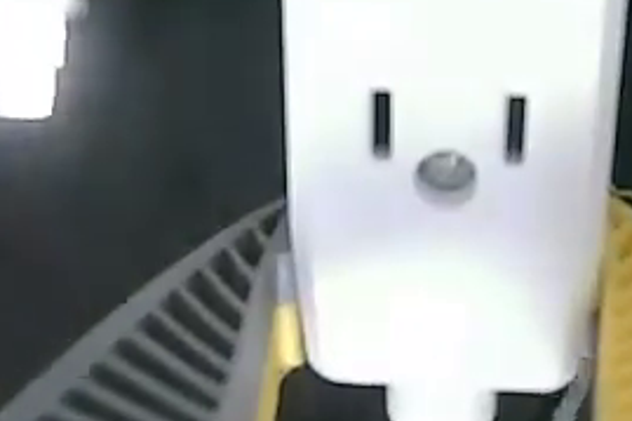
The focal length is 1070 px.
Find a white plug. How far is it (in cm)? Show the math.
Pixel: (452, 1)
Endpoints: (287, 155), (612, 155)
Apparent span = 612 − 287 = 325 px
Physical span ≈ 3.3 cm
Depth = focal length × physical span ÷ apparent span = 1070 × 3.3 ÷ 325 = 10.9 cm
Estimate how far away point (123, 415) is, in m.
0.09
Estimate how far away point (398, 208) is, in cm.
11.1
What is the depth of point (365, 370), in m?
0.12
